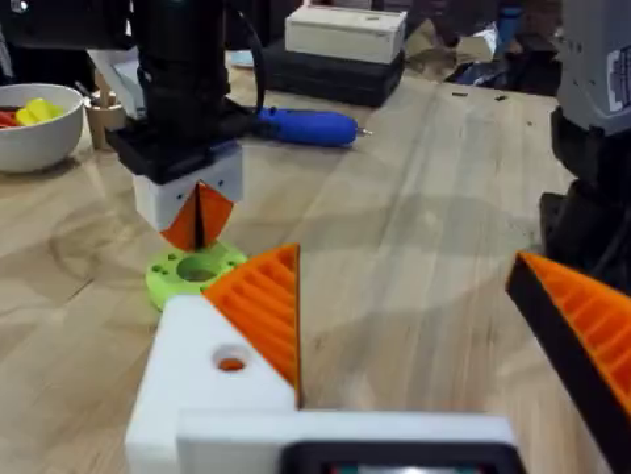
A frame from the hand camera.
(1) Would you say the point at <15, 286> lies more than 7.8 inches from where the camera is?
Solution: yes
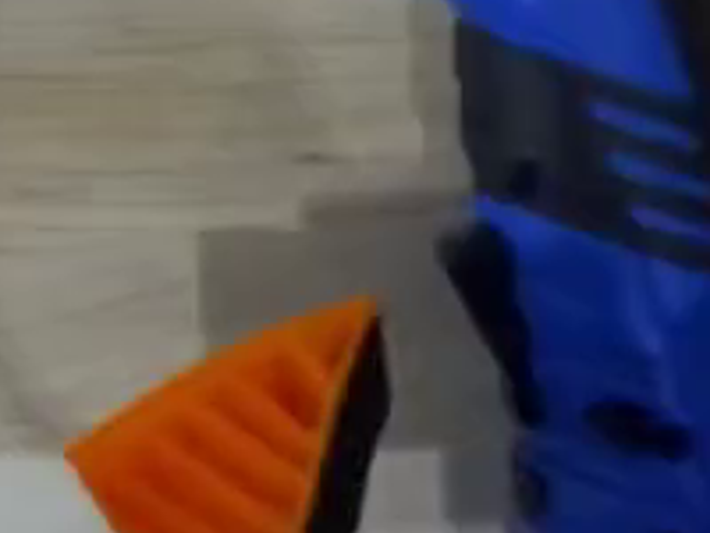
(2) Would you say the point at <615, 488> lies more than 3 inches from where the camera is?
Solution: yes
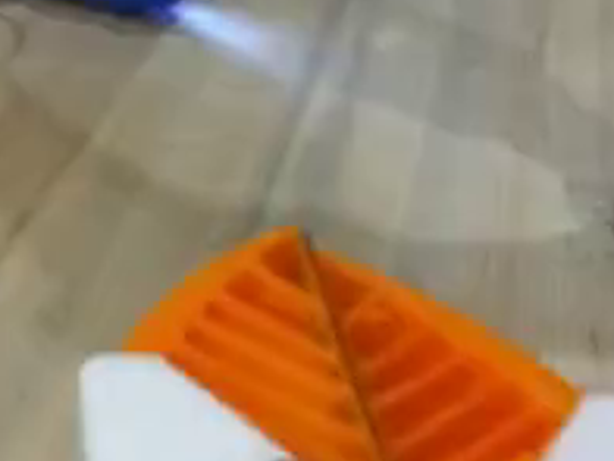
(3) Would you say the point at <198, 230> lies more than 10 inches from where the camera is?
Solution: yes
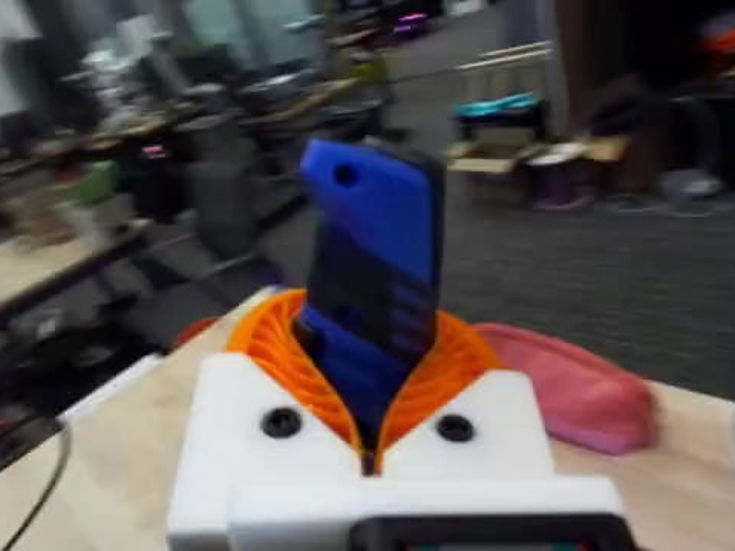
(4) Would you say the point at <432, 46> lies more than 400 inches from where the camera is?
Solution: no
